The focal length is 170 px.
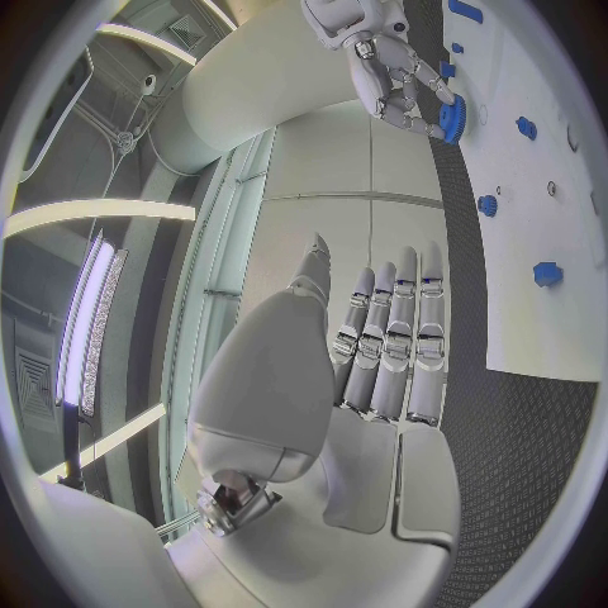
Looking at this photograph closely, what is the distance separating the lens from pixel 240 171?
7.305 ft

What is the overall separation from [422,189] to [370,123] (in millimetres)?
641

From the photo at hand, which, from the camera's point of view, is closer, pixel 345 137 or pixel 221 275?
pixel 345 137

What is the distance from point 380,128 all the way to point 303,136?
0.659 metres

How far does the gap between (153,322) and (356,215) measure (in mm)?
2154

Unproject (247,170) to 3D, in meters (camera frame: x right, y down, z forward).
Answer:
(-0.901, -1.643, 2.223)

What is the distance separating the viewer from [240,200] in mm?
2178

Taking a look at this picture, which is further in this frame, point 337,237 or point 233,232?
point 233,232

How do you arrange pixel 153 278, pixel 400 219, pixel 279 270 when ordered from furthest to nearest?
pixel 153 278
pixel 279 270
pixel 400 219

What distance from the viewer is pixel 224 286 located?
80.78 inches

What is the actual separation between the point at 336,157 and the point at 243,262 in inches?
53.25

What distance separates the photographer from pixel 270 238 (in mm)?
1226

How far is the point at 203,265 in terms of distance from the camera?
6.205 feet

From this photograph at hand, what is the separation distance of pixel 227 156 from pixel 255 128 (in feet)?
3.141

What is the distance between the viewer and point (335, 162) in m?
1.104

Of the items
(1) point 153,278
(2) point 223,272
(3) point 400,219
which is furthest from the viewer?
(2) point 223,272

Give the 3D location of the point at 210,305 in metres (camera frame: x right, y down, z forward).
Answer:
(-1.265, 0.002, 2.066)

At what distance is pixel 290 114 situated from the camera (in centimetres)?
117.9

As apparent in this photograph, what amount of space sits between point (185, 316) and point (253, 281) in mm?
1131

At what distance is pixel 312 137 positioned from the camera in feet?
3.960

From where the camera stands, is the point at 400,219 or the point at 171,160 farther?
the point at 171,160

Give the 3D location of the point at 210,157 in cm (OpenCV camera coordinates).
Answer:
(-102.2, -126.0, 140.9)

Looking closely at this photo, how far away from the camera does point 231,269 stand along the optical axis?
2047mm
